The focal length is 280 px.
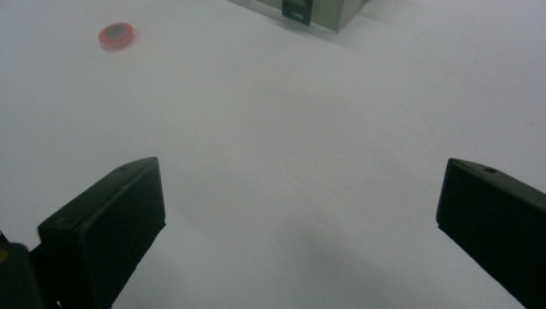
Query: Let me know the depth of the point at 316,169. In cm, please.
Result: 17.3cm
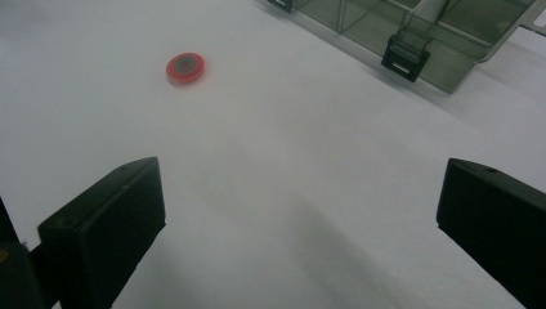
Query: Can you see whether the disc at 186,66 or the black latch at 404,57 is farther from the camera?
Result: the disc
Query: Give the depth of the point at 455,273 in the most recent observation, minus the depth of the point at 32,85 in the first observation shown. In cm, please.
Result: -8.3cm
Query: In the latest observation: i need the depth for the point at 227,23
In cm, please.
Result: 24.2cm
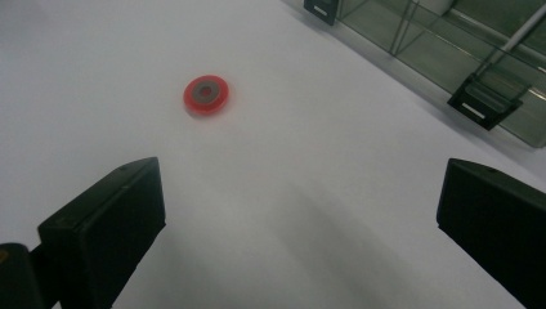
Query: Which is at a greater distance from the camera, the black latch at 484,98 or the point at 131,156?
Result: the point at 131,156
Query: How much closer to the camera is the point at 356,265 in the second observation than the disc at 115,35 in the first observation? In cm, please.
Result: 9.5cm
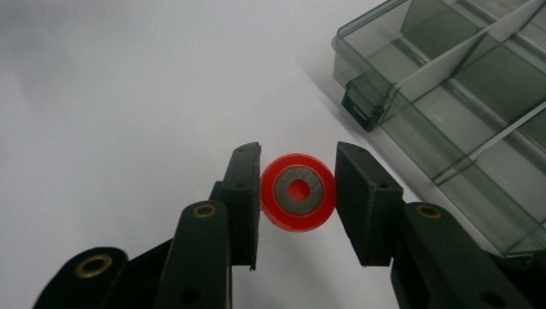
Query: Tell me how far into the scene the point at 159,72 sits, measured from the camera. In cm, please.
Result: 21.6cm
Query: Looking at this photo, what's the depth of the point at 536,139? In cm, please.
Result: 16.1cm
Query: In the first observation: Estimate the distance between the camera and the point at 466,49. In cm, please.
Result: 21.9cm
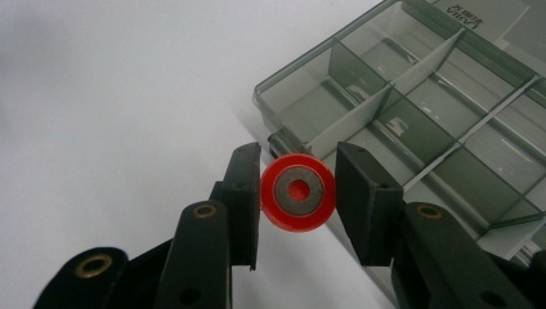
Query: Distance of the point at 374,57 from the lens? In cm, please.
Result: 21.8cm
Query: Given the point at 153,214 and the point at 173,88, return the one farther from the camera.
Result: the point at 173,88
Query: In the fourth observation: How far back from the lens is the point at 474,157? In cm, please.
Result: 16.2cm
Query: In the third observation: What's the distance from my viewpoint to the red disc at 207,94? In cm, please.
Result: 17.7cm
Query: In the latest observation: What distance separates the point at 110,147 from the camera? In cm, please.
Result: 20.6cm
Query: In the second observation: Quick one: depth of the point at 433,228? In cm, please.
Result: 15.0cm
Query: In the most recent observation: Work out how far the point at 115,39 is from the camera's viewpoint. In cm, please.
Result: 24.7cm
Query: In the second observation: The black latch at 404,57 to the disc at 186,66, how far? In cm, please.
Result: 15.5cm
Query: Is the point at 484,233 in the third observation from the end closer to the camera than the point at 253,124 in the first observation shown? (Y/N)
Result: Y
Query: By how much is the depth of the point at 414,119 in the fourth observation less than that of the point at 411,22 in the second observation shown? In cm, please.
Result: 2.8cm
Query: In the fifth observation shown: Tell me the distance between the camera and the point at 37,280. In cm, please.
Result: 17.4cm
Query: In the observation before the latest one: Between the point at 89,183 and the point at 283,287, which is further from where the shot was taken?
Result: the point at 89,183
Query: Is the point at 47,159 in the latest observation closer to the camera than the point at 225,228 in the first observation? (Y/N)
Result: N
